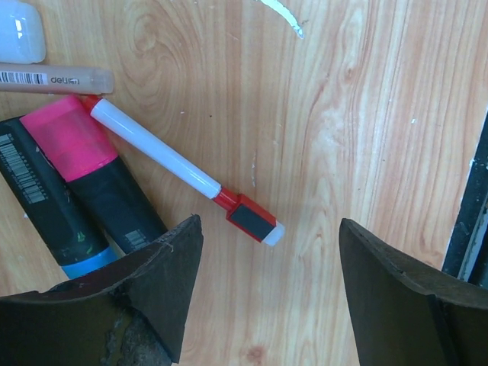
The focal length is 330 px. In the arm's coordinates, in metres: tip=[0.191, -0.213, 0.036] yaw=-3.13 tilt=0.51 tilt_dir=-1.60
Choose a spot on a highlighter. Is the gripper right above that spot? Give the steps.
Highlighter: at (69, 135)
Where the gripper would land: (269, 198)
Error right in the picture ≈ -0.088 m
Error up in the picture ≈ 0.039 m
Picture right, in the arm's axes = (cos(yaw), sin(yaw)) = (cos(-3.13), sin(-3.13)) = (-1.000, -0.012)
Picture up, in the arm's axes = (-sin(yaw), cos(yaw)) = (0.012, -1.000)
Move = error right × picture right + error up × picture up = -0.088 × (-1.000, -0.012) + 0.039 × (0.012, -1.000) = (0.088, -0.038) m
New position = tip + move = (0.191, -0.213) + (0.088, -0.038) = (0.279, -0.251) m
Length of the move = √(0.088² + (-0.038)²) = 0.096 m
Lined up (within 0.02 m)? 0.096 ≥ 0.02, so no
